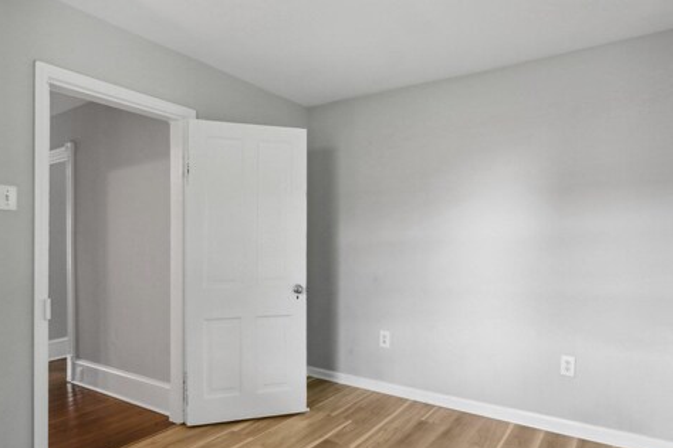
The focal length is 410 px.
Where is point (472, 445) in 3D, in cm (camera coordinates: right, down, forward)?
(85, 138, 246)

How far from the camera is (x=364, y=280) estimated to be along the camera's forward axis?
3.59 m

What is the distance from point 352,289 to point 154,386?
1743 millimetres

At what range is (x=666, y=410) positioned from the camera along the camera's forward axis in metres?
2.29

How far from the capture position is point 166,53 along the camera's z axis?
282 cm

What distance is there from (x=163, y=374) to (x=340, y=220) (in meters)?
1.89

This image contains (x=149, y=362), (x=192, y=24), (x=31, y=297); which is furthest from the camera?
(x=149, y=362)

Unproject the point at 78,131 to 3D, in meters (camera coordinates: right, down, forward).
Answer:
(-2.37, -0.85, 3.99)

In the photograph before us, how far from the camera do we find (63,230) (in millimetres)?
5081

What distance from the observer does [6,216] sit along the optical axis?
6.83ft

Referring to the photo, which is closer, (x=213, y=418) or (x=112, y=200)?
(x=213, y=418)

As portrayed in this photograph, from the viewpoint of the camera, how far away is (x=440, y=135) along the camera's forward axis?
10.6ft

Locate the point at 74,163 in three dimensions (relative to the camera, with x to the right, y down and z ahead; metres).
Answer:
(-2.43, -0.55, 4.00)

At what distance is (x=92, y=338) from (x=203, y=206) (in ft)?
6.20

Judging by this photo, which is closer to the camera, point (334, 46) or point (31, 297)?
point (31, 297)

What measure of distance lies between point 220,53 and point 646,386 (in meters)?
3.43

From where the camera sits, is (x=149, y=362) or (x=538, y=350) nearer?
(x=538, y=350)

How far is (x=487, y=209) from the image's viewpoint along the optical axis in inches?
117

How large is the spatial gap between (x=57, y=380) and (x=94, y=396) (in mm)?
745

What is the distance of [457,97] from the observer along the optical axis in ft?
10.4

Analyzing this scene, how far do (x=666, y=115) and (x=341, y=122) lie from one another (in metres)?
2.37

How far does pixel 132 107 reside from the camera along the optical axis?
264 centimetres

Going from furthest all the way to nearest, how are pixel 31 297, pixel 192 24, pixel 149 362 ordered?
pixel 149 362, pixel 192 24, pixel 31 297
